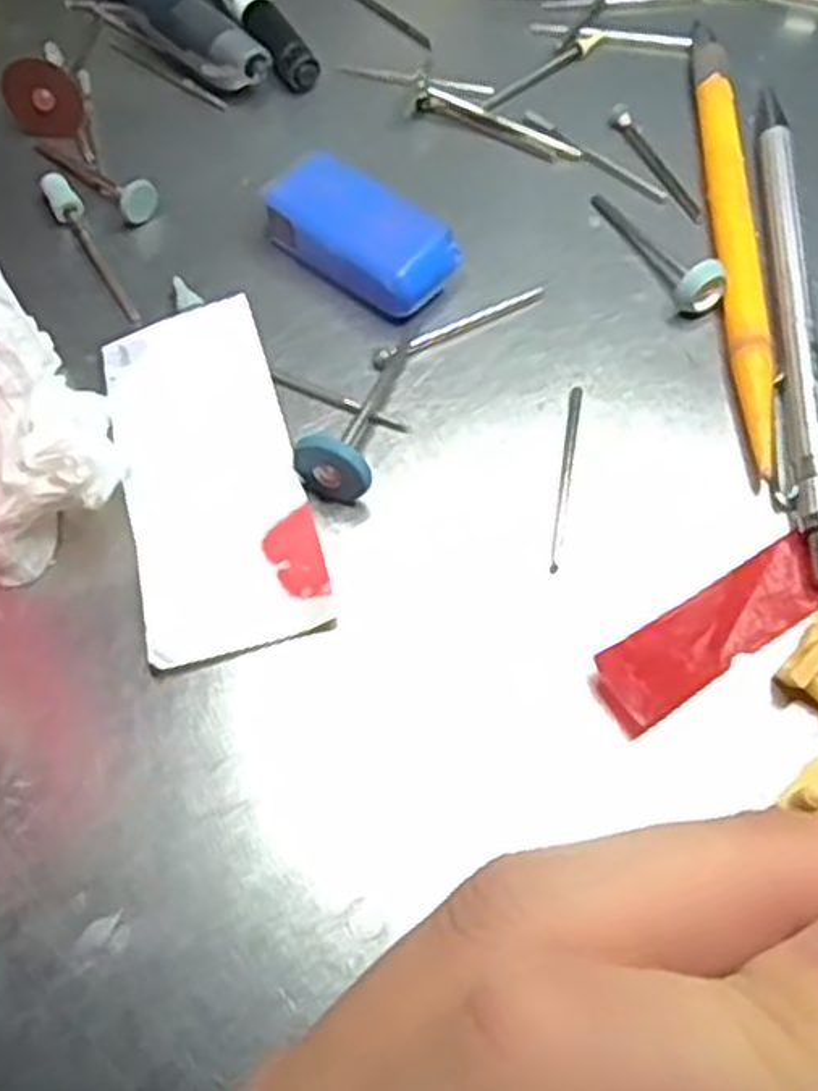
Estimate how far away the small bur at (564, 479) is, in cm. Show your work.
Edge pixels: (577, 386), (553, 574)
Physical size parallel to the image plane: about 3.9 cm
Apparent size = sqrt((577 - 553)^2 + (574 - 386)^2) = 190 px
Focal length: about 1050 px
Distance = focal length * physical size / apparent size = 1050 * 3.9 / 190 = 21.6 cm
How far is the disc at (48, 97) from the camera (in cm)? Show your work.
Edge pixels: (2, 96), (83, 96)
Physical size parallel to the image plane: about 2.0 cm
Apparent size = 83 - 2 = 81 px
Distance = focal length * physical size / apparent size = 1050 * 2.0 / 81 = 25.9 cm
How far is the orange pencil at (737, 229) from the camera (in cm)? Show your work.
Edge pixels: (705, 29), (768, 483)
Physical size parallel to the image plane: about 10.7 cm
Apparent size = sqrt((768 - 705)^2 + (483 - 29)^2) = 458 px
Distance = focal length * physical size / apparent size = 1050 * 10.7 / 458 = 24.5 cm
